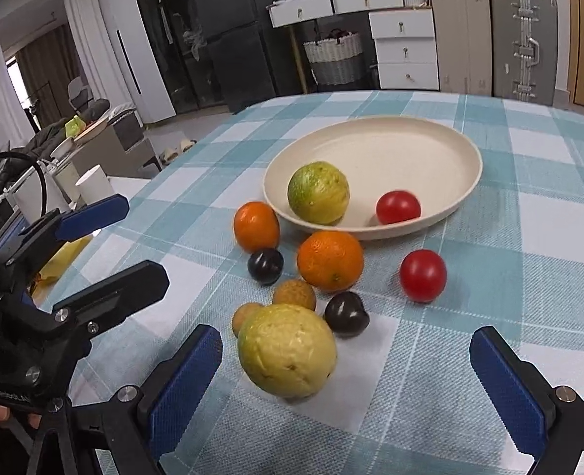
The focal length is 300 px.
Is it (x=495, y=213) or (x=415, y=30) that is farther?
(x=415, y=30)

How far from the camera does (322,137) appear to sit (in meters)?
0.331

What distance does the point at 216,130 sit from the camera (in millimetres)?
546

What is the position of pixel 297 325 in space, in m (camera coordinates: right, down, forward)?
(0.002, 0.040, 0.134)

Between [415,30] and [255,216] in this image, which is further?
[415,30]

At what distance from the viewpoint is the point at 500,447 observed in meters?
0.091

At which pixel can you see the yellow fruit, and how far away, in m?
(286, 351), 0.126 m

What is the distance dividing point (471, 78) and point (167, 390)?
5.704 ft

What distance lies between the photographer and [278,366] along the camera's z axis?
124 mm

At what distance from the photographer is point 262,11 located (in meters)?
1.560

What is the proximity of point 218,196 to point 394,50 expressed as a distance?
1.536 metres

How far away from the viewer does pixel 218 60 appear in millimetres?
1946

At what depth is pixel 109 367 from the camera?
0.204 meters

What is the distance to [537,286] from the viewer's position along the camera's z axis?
0.471 ft

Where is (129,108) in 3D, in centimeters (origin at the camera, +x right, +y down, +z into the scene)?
(-99.1, -74.6, 148.5)

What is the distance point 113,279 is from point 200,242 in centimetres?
18.0

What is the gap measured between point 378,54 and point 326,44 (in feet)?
1.000

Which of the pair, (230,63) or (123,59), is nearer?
(230,63)
